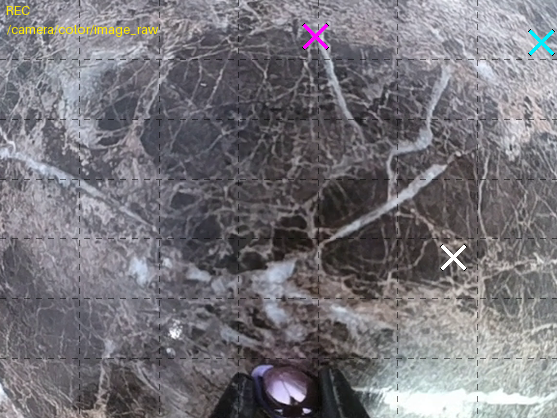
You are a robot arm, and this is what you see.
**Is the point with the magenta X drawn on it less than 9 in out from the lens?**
Yes

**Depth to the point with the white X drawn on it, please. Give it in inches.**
3.6 in

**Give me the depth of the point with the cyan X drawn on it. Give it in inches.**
3.6 in

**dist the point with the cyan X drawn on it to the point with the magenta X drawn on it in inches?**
3.7 in

